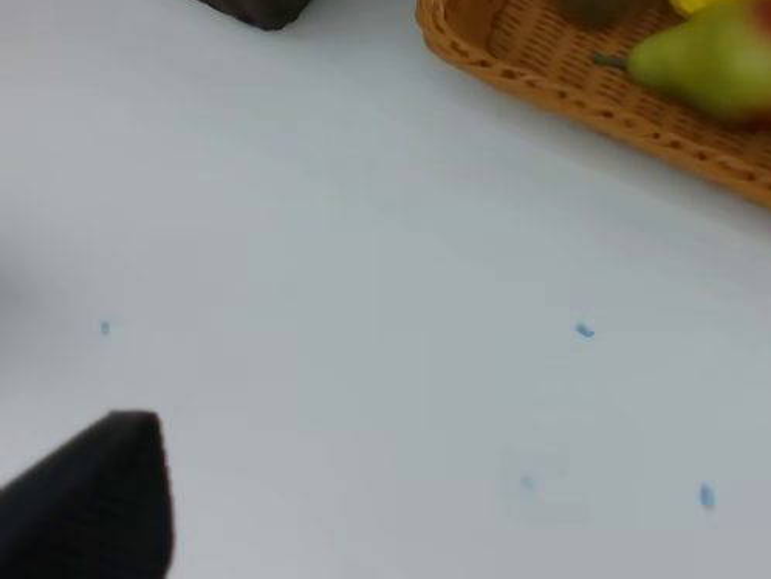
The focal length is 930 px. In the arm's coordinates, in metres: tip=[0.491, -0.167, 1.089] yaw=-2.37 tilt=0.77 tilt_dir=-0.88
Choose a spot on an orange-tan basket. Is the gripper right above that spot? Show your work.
Orange-tan basket: at (465, 5)
Going straight down, the gripper lands at: (446, 547)
Offset right in the image: about 0.007 m
Offset up in the image: about 0.282 m
Image right, in the arm's axes = (cos(yaw), sin(yaw)) = (cos(-2.37), sin(-2.37)) = (-0.717, -0.697)
Image up, in the arm's axes = (-sin(yaw), cos(yaw)) = (0.697, -0.717)
Move = offset right * image right + offset up * image up = 0.007 * (-0.717, -0.697) + 0.282 * (0.697, -0.717) = (0.192, -0.207) m
Target = tip + move = (0.491, -0.167) + (0.192, -0.207) = (0.683, -0.374) m
Length of the move = sqrt(0.192^2 + (-0.207)^2) = 0.282 m
Lined up (within 0.02 m)? 0.282 >= 0.02, so no
